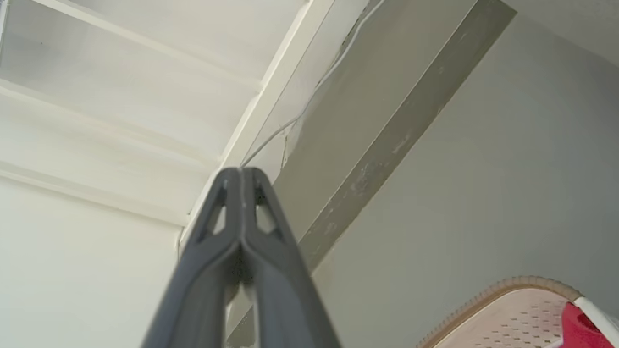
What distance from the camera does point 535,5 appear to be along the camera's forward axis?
352mm

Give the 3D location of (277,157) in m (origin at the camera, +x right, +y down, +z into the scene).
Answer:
(-0.084, -0.043, 1.099)

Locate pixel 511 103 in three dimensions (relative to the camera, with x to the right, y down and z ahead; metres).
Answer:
(0.277, -0.099, 0.631)

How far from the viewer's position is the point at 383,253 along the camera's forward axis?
76.2cm

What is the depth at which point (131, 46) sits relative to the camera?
2.955ft

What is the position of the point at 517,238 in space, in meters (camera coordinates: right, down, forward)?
(0.252, 0.078, 0.570)

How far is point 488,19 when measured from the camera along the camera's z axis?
2.170ft

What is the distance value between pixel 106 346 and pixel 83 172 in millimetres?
396

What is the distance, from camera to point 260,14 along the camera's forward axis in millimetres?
953

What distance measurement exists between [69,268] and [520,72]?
917 mm

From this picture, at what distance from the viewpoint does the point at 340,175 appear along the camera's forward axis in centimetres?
80.8

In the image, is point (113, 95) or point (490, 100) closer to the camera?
point (490, 100)

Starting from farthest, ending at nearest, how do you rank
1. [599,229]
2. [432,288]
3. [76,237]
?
[76,237] → [432,288] → [599,229]

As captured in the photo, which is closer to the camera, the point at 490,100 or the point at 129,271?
the point at 490,100

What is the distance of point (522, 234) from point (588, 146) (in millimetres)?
125

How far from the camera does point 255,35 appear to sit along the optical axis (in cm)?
98.0

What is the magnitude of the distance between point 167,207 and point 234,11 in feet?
1.639

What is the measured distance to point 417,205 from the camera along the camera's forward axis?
2.393ft

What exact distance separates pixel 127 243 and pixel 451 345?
0.729 m

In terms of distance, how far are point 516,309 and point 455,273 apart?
20.6 centimetres

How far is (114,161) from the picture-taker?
0.924 metres

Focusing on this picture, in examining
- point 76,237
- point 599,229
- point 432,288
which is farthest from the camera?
point 76,237
